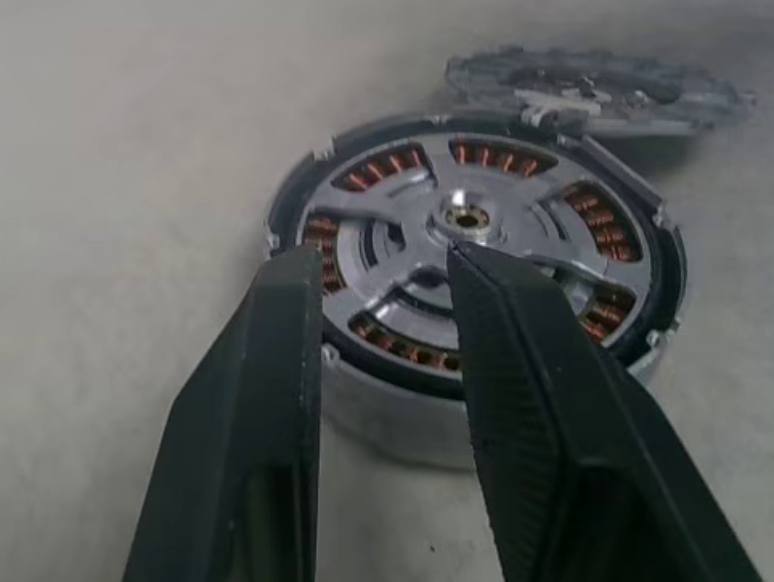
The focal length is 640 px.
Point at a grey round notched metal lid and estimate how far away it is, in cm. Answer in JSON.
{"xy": [594, 92], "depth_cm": 16.1}
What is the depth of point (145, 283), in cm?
15.5
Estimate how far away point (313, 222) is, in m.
0.139
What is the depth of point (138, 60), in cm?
22.5
